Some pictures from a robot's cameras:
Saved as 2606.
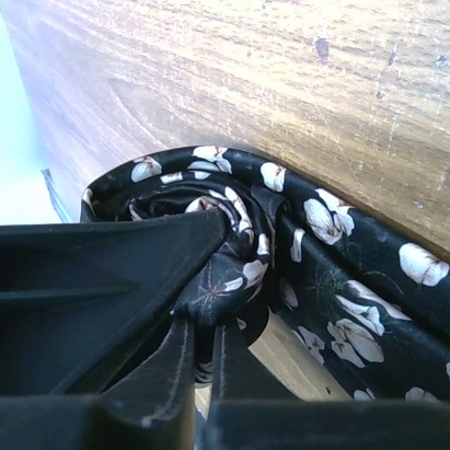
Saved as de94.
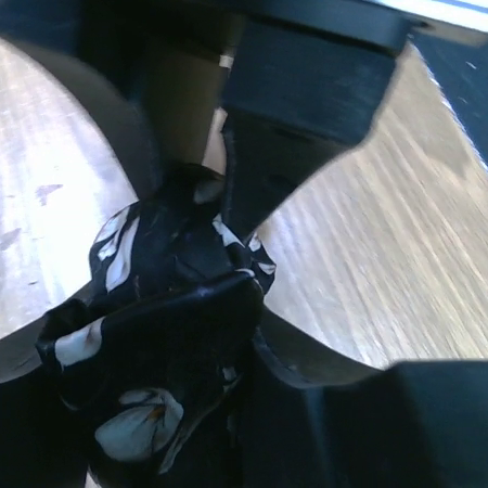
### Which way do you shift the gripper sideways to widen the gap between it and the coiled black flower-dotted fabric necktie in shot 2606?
Left.

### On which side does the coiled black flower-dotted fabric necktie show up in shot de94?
Left.

